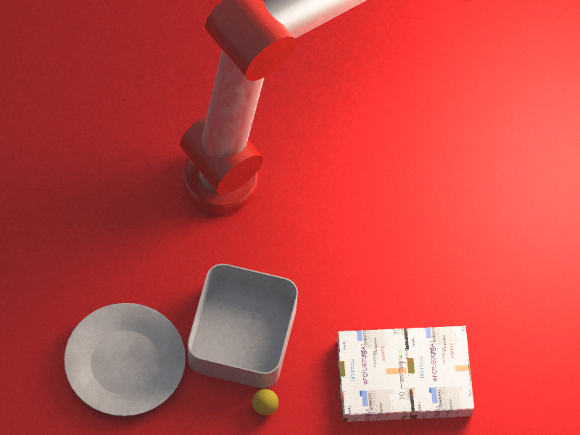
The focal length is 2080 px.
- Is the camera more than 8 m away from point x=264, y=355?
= No.
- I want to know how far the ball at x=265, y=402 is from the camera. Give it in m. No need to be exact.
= 3.4
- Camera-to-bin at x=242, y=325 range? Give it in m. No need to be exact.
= 3.5
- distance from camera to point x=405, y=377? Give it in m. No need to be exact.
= 3.4
